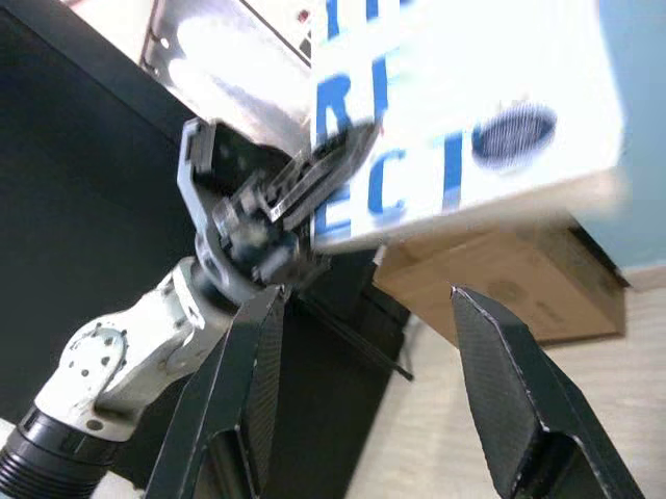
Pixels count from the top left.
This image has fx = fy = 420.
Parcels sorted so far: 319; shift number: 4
Question: Please report the distance between the lens and the surface at <332, 213>. Give it in millimeters. A rough figure will do.
Answer: 203

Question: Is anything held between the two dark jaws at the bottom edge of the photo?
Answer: No, the two dark jaws are apart with nothing gripped between them.

Question: camera to the surface at <569, 471> distance pls
Give it in millimeters. A rough figure will do.
Answer: 67

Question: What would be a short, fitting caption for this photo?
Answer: Robot arm beside a white, blue-lettered object

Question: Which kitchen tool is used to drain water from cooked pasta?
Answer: A colander

Question: Depth of the point at <467, 115> from the viewer? Give it in millimeters. A rough figure will do.
Answer: 174

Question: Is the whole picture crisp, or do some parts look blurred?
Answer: Some parts look blurred, especially the other robot arm's gripper and the lower edge of the white object with blue letters.

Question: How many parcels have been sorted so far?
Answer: 319 parcels have been sorted so far.

